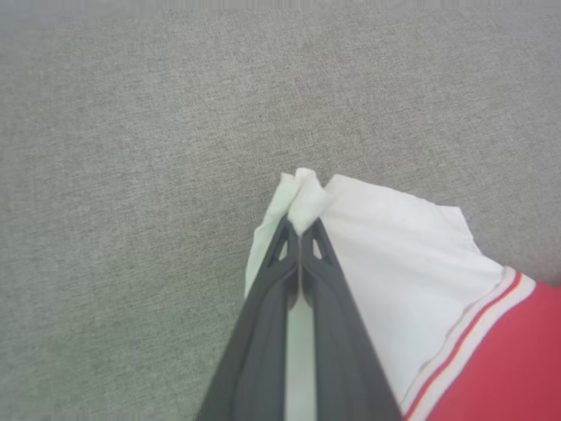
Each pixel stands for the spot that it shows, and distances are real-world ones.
Between pixel (130, 126) and pixel (65, 217), the distance is 0.059 metres.
From where the picture was taken, pixel (65, 217) is about 0.156 metres away.
The estimated depth of pixel (294, 44) from the camera is 0.188 metres.
The image puts pixel (55, 115) at a depth of 0.171 metres.
When pixel (130, 126) and pixel (260, 318) are compared by camera distance, the farther is pixel (130, 126).
Relative to the camera, pixel (146, 69) sits at a depth of 0.180 metres.
Pixel (303, 62) sits 0.184 metres from the camera.
